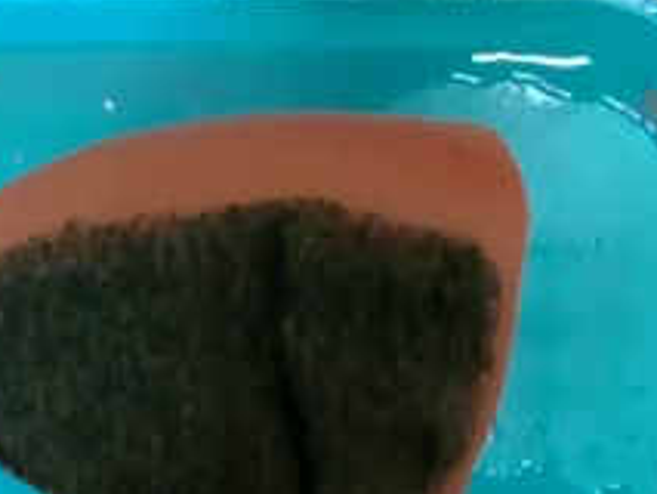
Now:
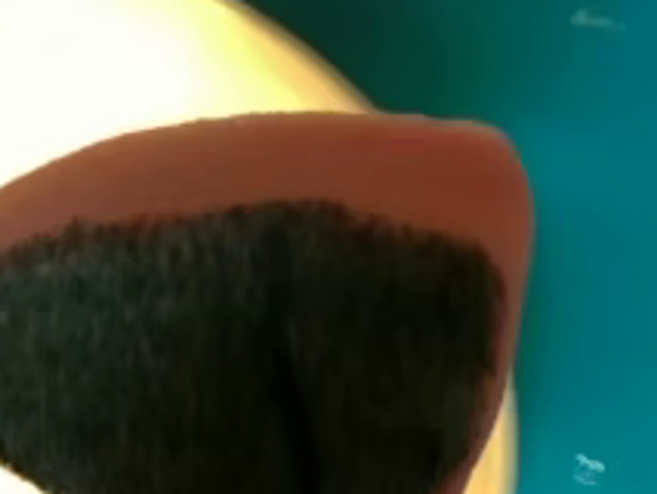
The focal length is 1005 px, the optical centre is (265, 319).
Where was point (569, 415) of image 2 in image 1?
out of view
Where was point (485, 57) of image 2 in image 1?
hidden
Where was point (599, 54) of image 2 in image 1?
hidden
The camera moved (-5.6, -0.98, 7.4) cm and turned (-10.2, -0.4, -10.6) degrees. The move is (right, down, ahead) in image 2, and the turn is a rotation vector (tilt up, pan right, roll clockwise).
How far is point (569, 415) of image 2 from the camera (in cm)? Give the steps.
Match in image 1: out of view, so can't triangulate
Estimated depth ≈ 19.9 cm
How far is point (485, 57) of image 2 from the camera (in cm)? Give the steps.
Match in image 1: hidden, so can't triangulate
Estimated depth ≈ 17.7 cm
